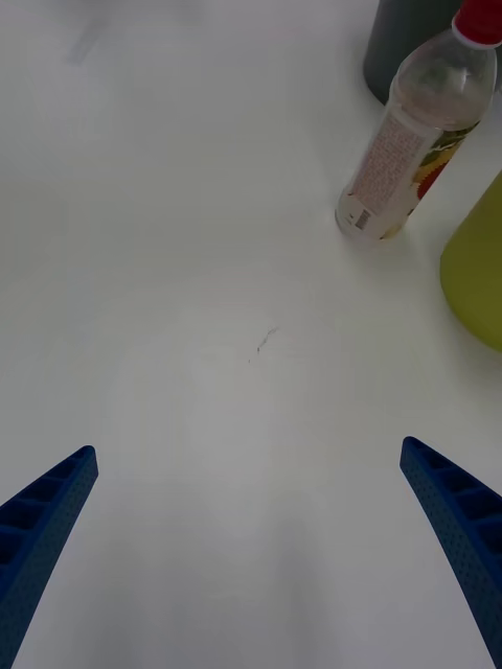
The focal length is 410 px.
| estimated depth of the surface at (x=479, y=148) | 47 centimetres. |
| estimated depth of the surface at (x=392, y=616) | 30 centimetres. |
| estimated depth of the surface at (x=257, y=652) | 28 centimetres. |
